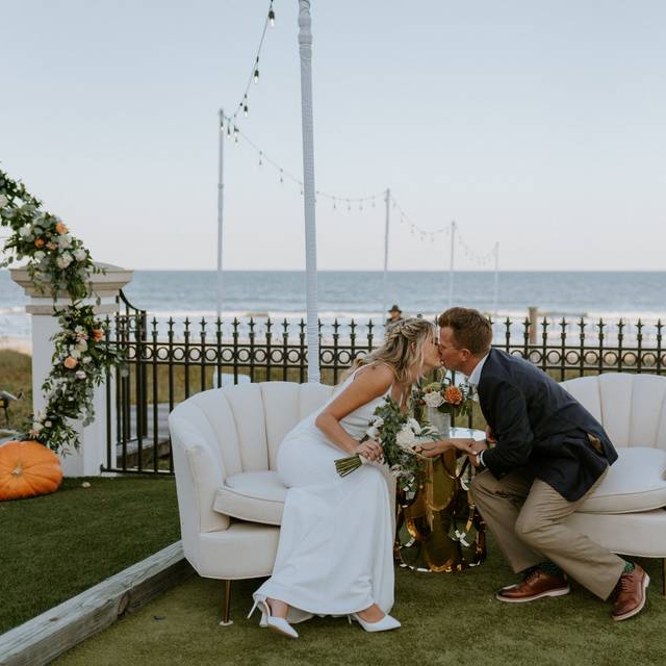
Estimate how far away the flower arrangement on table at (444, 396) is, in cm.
504.7
